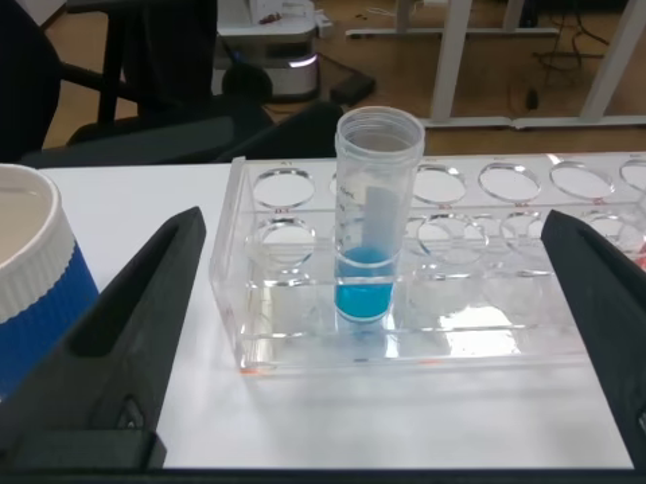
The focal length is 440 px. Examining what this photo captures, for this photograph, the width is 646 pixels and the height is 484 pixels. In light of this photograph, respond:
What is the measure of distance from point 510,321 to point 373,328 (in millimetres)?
73

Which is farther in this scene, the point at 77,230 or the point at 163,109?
the point at 163,109

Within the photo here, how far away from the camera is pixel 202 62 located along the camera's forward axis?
1262 millimetres

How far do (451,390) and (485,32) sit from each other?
8.429 feet

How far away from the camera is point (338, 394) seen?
205 millimetres

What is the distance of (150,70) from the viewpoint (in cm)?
128.8

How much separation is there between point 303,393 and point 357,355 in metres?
0.03

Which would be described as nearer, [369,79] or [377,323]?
[377,323]

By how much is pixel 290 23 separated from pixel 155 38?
2.204ft

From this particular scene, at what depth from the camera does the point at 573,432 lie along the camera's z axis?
18.9 cm

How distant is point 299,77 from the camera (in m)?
1.74

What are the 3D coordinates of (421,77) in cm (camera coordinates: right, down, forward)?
(45.4, -75.6, 197.0)

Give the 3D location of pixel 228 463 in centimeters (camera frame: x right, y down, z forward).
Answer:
(-4.0, 9.4, 18.6)

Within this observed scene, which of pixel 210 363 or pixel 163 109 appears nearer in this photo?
pixel 210 363

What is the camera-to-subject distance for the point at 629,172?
0.700 feet

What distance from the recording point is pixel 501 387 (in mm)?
205

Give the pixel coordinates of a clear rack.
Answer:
(455, 336)

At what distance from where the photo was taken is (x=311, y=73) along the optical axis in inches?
69.11
